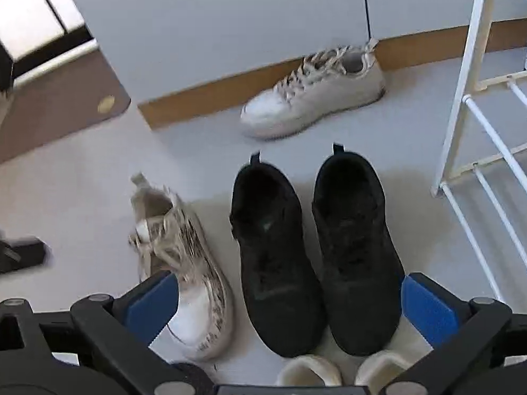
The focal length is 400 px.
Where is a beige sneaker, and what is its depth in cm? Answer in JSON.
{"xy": [313, 90], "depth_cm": 68.1}
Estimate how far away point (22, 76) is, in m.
1.140
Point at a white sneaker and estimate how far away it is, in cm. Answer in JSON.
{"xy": [181, 260], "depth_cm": 52.3}
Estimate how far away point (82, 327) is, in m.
0.073
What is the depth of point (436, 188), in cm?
58.0
